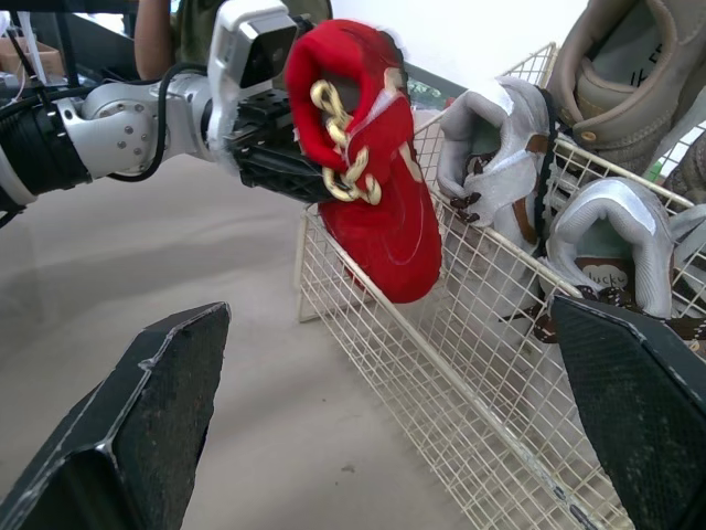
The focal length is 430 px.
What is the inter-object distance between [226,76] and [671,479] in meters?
0.261

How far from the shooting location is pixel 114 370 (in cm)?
6.7

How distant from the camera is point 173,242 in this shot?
0.399 m

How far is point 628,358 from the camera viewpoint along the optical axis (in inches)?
2.82

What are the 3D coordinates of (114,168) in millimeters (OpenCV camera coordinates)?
(-168, -70, 304)

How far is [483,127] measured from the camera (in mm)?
250

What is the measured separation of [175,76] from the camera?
29.3 centimetres

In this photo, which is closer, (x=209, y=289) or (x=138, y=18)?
(x=209, y=289)

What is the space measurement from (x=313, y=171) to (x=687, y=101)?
0.204 meters

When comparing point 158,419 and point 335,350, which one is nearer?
point 158,419

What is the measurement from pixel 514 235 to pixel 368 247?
85 mm

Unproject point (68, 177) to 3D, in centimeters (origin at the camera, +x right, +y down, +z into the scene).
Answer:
(-19.3, -6.2, 29.4)

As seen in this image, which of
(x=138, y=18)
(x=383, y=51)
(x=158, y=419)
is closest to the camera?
(x=158, y=419)

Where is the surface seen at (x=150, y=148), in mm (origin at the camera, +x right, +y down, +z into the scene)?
(-144, -85, 309)

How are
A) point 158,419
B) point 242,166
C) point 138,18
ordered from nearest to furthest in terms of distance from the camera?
point 158,419 → point 242,166 → point 138,18

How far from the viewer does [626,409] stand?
2.84 inches

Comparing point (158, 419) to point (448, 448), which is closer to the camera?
point (158, 419)

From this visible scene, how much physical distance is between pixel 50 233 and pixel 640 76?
464 mm

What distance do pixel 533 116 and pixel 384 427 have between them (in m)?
0.204

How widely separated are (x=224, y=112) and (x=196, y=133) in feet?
0.161

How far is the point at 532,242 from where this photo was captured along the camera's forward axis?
0.253 m

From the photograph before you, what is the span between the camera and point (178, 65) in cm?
29.1

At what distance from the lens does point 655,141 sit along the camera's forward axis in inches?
9.44
